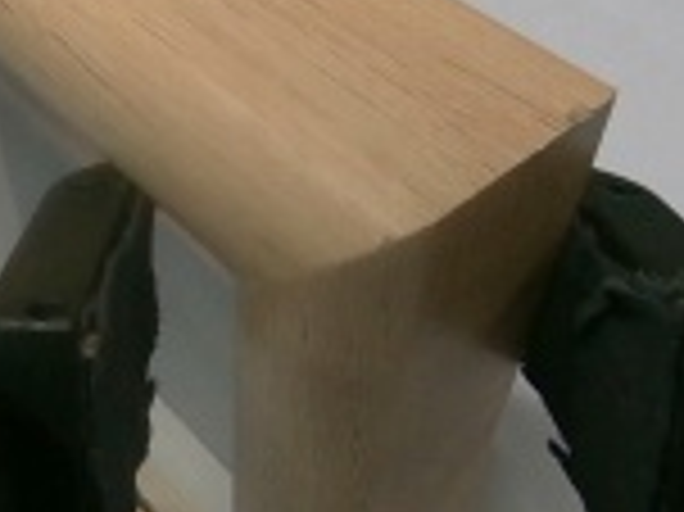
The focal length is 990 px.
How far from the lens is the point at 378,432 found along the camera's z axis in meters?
0.084

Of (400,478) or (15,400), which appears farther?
(400,478)

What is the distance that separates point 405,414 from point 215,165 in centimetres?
2.8

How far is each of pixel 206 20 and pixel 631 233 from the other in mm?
41

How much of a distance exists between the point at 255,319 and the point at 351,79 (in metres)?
0.020

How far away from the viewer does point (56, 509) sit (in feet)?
0.234

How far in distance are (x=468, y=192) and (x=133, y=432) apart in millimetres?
34

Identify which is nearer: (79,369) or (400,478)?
(79,369)

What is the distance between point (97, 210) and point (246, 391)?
20 millimetres

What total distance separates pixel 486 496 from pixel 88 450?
5.22 inches

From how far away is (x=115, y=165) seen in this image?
84 mm

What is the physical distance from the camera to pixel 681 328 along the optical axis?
76 millimetres

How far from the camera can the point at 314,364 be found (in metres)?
0.076

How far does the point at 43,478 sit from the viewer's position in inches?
2.78

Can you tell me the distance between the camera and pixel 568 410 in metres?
0.094

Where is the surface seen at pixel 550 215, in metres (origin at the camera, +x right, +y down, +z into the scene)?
(0.017, -0.004, 0.086)

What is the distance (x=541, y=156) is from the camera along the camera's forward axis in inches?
3.03

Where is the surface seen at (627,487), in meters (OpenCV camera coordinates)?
(0.023, 0.019, 0.084)

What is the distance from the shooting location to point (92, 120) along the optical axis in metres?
0.082

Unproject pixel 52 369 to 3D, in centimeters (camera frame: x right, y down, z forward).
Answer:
(-2.1, 0.8, 6.8)
